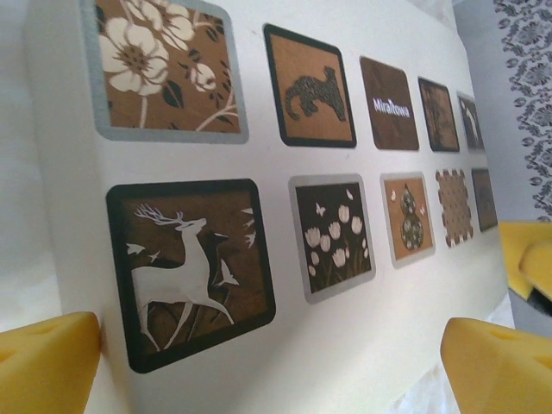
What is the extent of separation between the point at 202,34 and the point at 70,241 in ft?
0.24

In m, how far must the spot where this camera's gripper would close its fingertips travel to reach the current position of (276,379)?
0.01

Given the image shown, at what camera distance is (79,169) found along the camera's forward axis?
0.09 metres

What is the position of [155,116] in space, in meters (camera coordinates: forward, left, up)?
(0.084, 0.028, 0.023)

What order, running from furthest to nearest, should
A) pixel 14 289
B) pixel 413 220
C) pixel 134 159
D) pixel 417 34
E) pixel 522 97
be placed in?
1. pixel 522 97
2. pixel 417 34
3. pixel 413 220
4. pixel 14 289
5. pixel 134 159

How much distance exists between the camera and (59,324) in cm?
8.2

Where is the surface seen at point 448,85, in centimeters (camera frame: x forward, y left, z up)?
(19.2, -10.2, 7.1)

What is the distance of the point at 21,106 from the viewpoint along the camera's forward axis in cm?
13.0

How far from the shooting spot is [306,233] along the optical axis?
0.11 metres

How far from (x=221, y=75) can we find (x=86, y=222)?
0.178ft

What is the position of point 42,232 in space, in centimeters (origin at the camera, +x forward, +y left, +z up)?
(12.9, 8.7, -0.9)

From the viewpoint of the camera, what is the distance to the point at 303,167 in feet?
0.37

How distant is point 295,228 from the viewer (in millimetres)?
107

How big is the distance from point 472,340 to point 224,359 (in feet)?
0.20

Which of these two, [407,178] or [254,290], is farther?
[407,178]

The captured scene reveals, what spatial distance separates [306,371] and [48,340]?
2.73 inches

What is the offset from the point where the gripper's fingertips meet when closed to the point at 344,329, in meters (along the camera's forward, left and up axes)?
(0.021, -0.024, -0.006)

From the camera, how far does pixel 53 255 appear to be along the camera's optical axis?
0.426 ft

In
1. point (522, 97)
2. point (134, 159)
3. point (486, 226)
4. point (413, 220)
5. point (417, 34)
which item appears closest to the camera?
point (134, 159)

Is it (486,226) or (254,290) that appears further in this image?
(486,226)

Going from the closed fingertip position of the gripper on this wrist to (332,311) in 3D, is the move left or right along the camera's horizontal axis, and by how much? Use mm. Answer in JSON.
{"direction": "right", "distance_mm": 20}

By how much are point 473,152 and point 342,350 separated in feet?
0.53

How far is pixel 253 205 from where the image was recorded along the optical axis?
98mm

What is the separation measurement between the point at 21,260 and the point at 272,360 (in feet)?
0.33

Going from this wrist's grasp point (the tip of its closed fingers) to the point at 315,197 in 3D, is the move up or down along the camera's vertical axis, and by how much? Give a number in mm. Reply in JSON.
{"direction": "up", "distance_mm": 38}

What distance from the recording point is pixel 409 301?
14.2 cm
